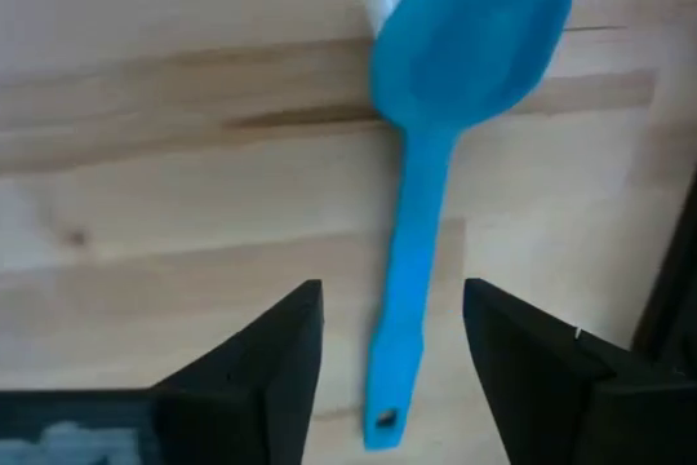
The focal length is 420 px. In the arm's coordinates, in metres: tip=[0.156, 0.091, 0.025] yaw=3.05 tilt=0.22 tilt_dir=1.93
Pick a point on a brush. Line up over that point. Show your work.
Brush: at (430, 181)
Where the gripper would land: (384, 228)
Gap right in the image ≈ 0.012 m
Gap up in the image ≈ 0.018 m
Image right, in the arm's axes = (cos(yaw), sin(yaw)) = (cos(3.05), sin(3.05)) = (-0.996, 0.091)
Image up, in the arm's axes = (-sin(yaw), cos(yaw)) = (-0.091, -0.996)
Move = gap right · image right + gap up · image up = 0.012 · (-0.996, 0.091) + 0.018 · (-0.091, -0.996) = (-0.014, -0.017) m
Target = tip + move = (0.156, 0.091) + (-0.014, -0.017) = (0.142, 0.074) m
Distance to move = √((-0.014)² + (-0.017)²) = 0.022 m
Already lined up (within 0.02 m)? 0.022 ≥ 0.02, so no
